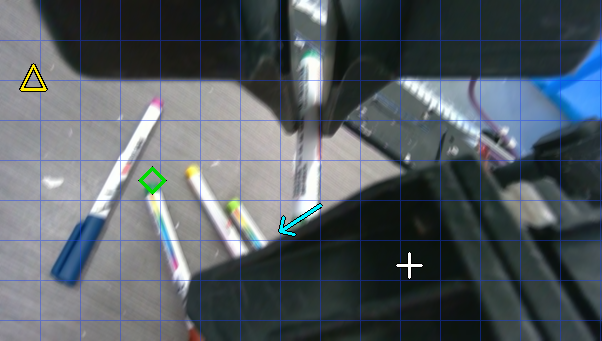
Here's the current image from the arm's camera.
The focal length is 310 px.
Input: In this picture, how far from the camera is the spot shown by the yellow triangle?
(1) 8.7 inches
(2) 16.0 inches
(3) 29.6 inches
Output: 1
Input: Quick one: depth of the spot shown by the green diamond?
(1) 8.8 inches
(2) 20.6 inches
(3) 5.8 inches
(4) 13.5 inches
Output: 1
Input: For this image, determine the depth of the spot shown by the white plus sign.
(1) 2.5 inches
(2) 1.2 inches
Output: 1
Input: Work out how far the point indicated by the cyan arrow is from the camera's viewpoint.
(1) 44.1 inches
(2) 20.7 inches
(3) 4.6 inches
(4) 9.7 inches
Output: 4
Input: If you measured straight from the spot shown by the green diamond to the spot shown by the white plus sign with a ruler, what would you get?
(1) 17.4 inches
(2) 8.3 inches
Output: 2
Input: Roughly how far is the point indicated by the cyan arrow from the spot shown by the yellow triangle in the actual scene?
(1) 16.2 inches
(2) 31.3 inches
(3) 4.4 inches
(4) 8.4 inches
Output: 4
